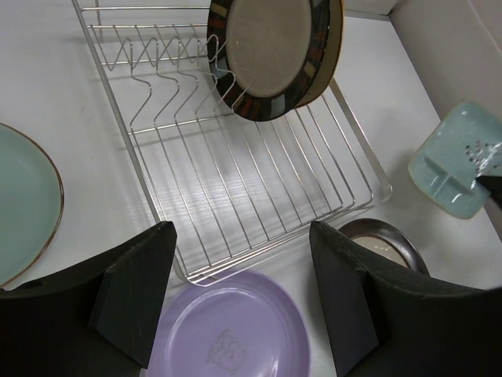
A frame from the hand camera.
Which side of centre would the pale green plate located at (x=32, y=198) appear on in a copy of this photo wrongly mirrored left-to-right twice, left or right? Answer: left
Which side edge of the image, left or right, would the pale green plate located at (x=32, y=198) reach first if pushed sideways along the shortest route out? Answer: left
